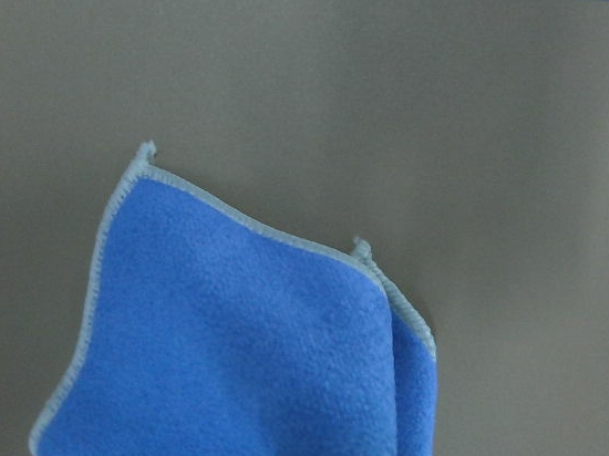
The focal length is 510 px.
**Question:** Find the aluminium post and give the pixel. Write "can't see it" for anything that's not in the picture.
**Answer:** can't see it

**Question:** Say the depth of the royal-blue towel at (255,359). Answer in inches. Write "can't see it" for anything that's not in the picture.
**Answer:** 6.9 inches

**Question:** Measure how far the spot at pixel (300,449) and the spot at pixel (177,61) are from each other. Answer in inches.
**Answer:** 5.7 inches

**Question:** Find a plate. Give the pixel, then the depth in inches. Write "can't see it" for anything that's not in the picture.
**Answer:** can't see it

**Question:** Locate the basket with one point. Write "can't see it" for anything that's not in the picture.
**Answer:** can't see it

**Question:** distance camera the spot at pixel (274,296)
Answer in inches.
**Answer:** 7.1 inches

